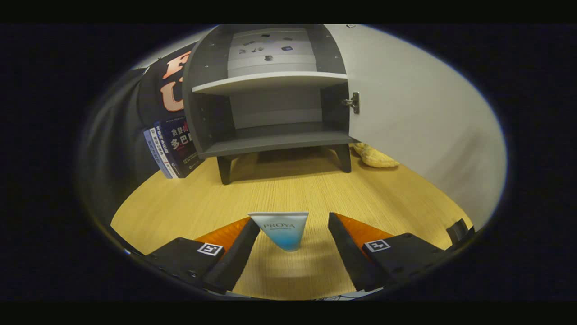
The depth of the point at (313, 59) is 0.512 metres.
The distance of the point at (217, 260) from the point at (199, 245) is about 0.020 metres.
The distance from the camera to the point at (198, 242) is 0.075 metres.
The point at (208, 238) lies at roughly 0.092 metres from the camera.
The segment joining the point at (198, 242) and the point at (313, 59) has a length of 0.802 metres.
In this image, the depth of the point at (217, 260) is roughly 0.064 metres.
